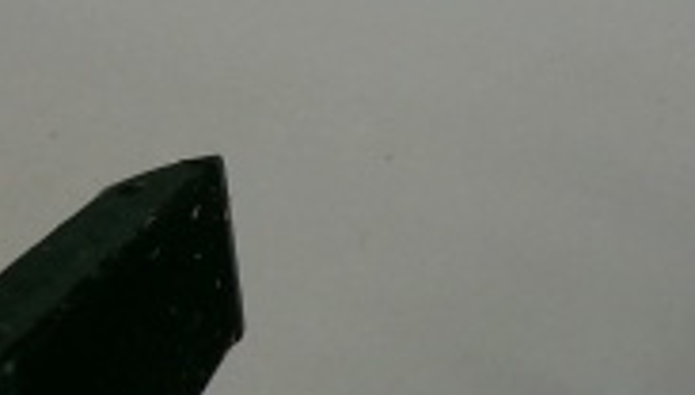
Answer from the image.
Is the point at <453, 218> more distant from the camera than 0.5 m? Nope.
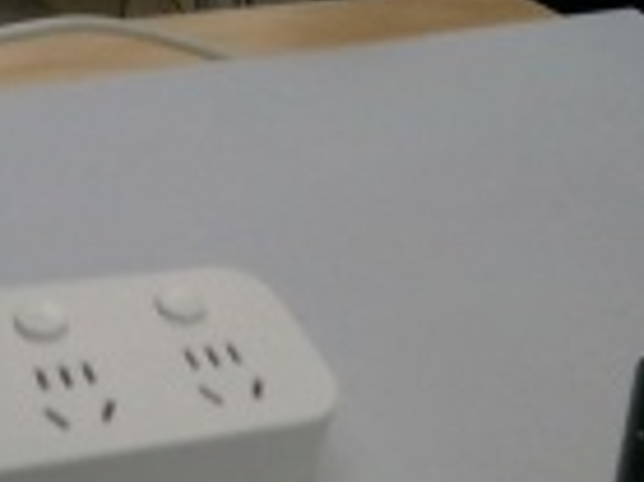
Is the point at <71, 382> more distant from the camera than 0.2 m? Yep.
